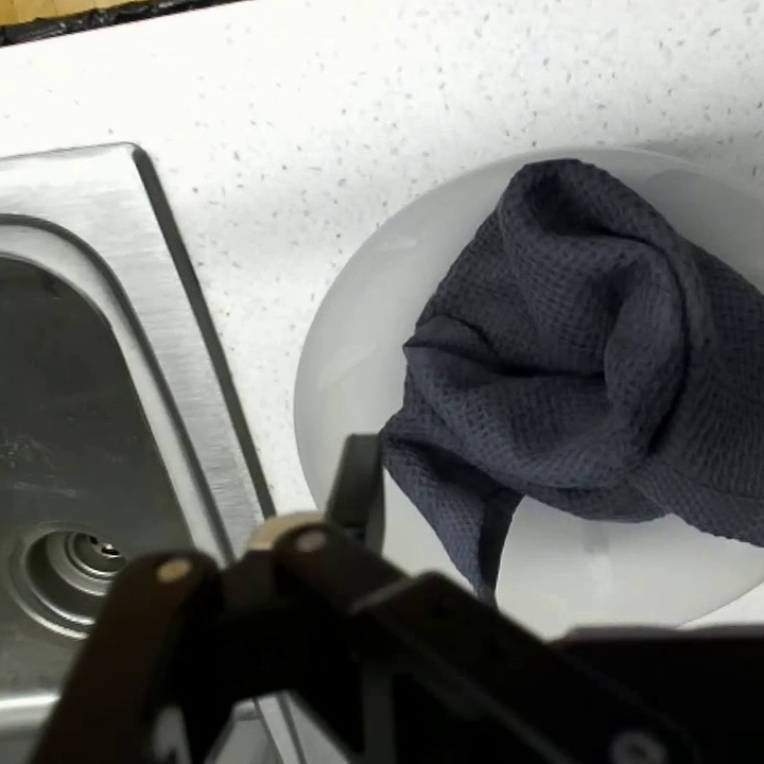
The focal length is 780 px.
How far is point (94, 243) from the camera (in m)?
0.337
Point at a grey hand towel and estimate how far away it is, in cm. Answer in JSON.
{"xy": [615, 378], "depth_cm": 26.6}
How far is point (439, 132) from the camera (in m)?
0.315
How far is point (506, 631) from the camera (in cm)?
9.0
